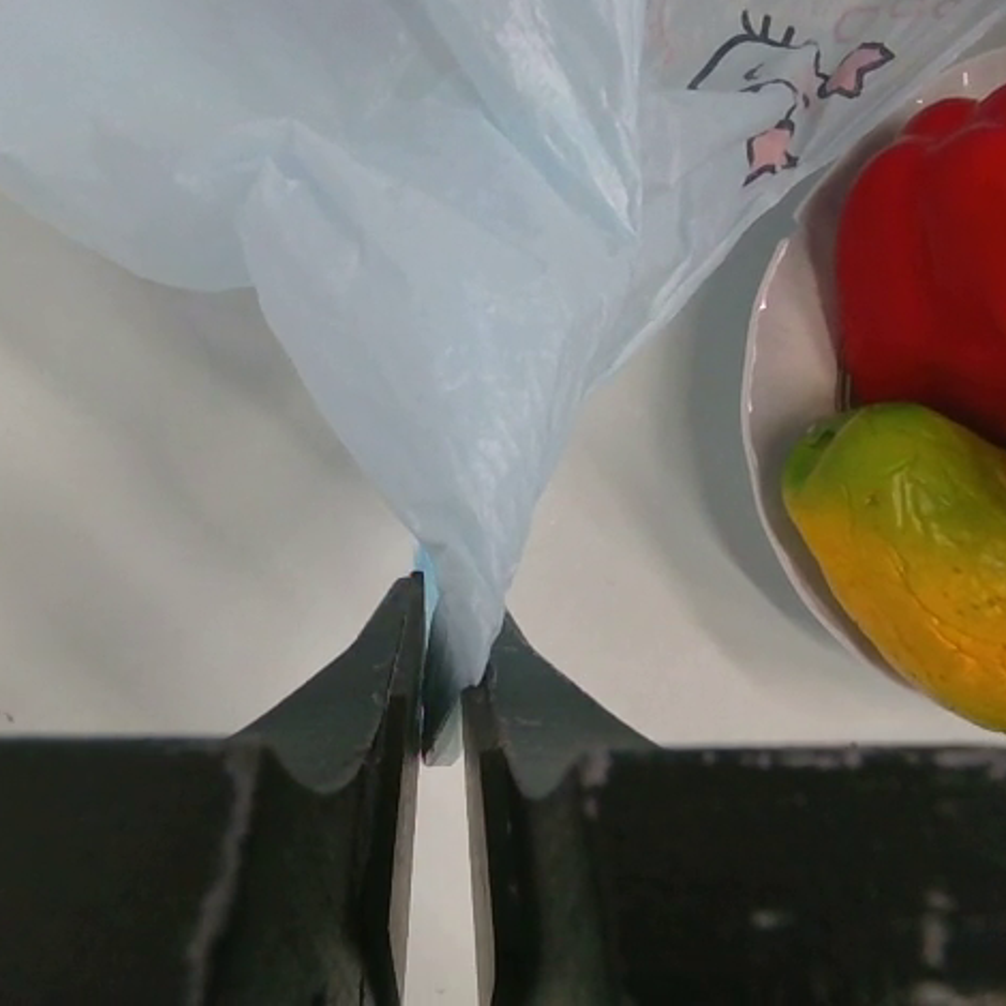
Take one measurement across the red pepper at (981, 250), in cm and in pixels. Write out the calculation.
Actual size ≈ 8.3 cm
Opposite edges: (981, 101), (981, 433)
Size in pixels = 433 − 101 = 332 px
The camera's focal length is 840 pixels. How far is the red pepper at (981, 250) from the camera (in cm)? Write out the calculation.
Depth = focal length × actual size / size in pixels = 840 × 8.3 / 332 = 21.0 cm
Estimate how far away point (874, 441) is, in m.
0.211
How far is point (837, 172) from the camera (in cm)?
23.8
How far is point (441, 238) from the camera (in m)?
0.147
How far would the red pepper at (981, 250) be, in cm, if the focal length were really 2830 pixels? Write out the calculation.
Depth = focal length × actual size / size in pixels = 2830 × 8.3 / 332 = 70.8 cm
